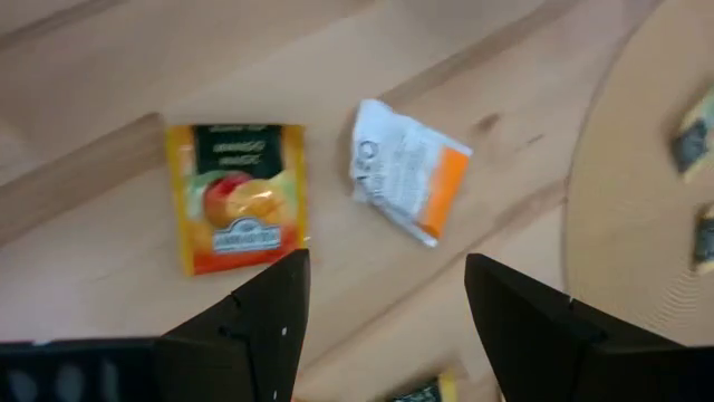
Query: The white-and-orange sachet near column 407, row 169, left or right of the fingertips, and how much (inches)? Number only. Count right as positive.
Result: +0.9
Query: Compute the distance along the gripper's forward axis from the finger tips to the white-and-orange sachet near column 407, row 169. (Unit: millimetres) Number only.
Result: 157
